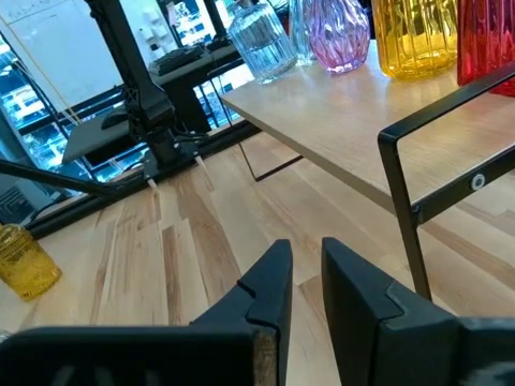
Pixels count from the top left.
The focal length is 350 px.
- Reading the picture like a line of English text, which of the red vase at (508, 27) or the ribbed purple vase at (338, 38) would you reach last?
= the red vase
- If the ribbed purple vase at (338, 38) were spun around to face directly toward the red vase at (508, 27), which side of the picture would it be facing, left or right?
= right
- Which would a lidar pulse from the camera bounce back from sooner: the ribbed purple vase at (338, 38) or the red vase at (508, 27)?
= the red vase
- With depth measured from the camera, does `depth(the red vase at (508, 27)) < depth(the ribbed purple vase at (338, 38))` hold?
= yes
